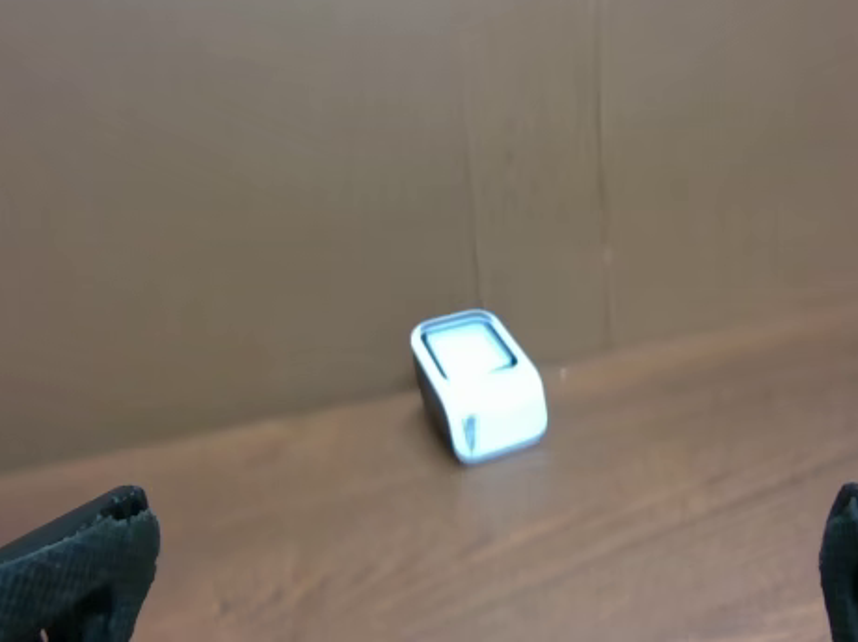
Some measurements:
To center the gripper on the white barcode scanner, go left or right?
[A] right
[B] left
[A]
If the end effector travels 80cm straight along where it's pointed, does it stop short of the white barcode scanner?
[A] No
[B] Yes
[A]
